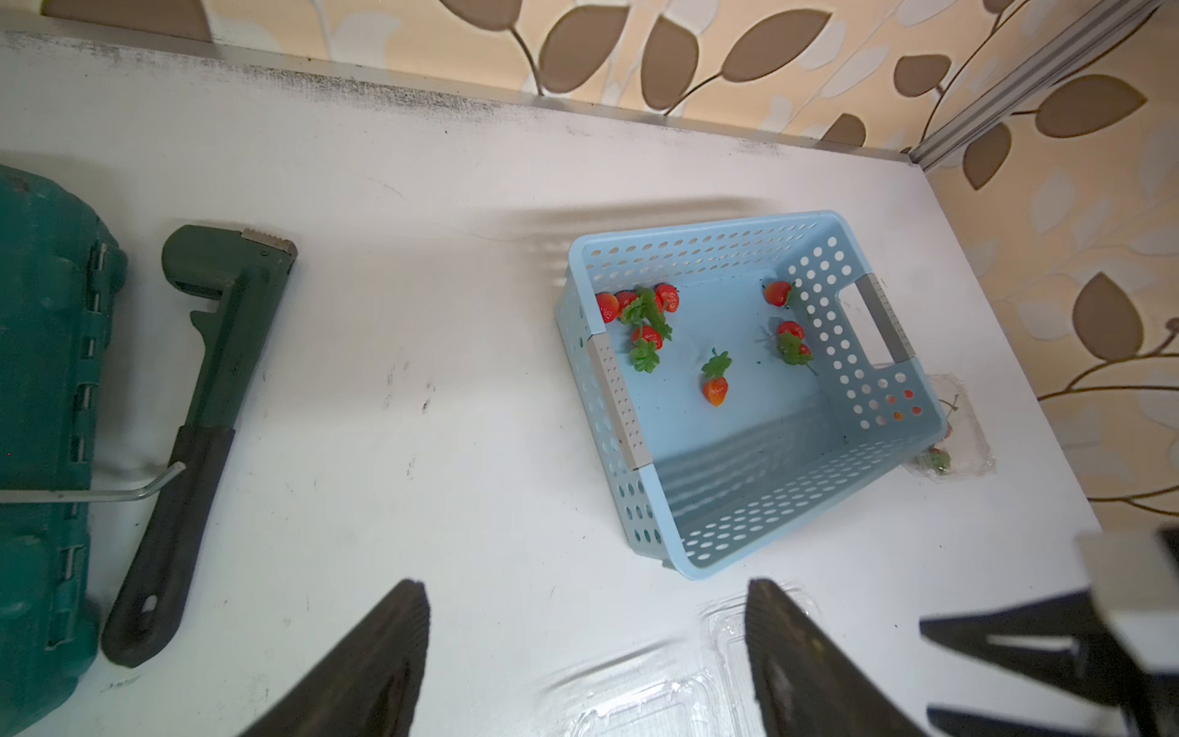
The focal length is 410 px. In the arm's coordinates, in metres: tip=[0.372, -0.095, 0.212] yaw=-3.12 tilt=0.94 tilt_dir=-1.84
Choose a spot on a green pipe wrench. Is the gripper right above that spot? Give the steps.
Green pipe wrench: at (203, 408)
Where the gripper would land: (475, 575)
Gap right in the picture ≈ -0.161 m
Gap up in the picture ≈ 0.081 m
Picture right, in the arm's axes = (cos(yaw), sin(yaw)) = (cos(-3.12), sin(-3.12)) = (-1.000, -0.022)
Picture up, in the arm's axes = (-sin(yaw), cos(yaw)) = (0.022, -1.000)
Move = gap right × picture right + gap up × picture up = -0.161 × (-1.000, -0.022) + 0.081 × (0.022, -1.000) = (0.163, -0.077) m
Goal = tip + move = (0.372, -0.095) + (0.163, -0.077) = (0.535, -0.172) m
Distance to move = √(0.163² + (-0.077)²) = 0.180 m
Lined up (within 0.02 m)? 0.180 ≥ 0.02, so no
